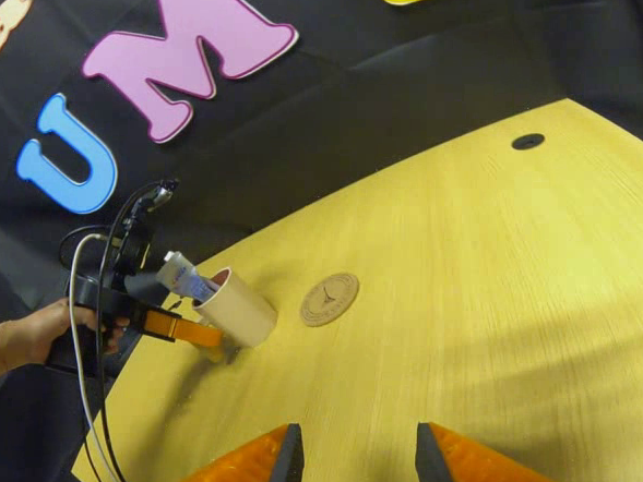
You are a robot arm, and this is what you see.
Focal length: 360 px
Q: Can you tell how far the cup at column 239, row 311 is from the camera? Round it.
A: 44 cm.
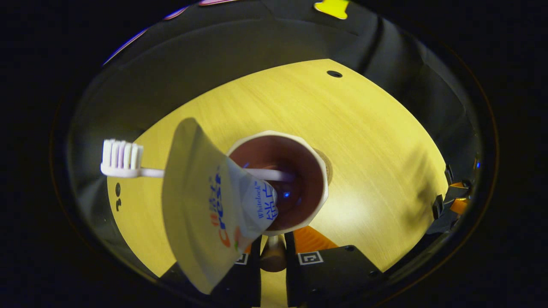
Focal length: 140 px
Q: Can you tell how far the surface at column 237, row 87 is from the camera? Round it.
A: 32 cm.
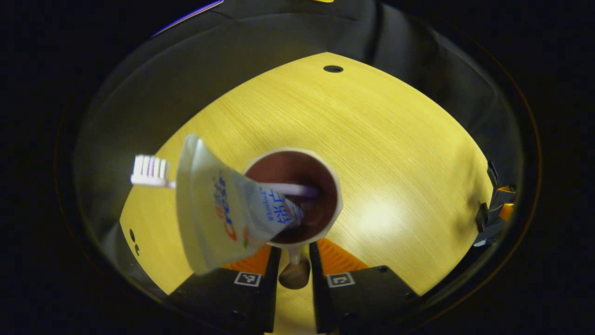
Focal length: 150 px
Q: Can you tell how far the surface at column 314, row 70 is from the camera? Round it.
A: 31 cm.
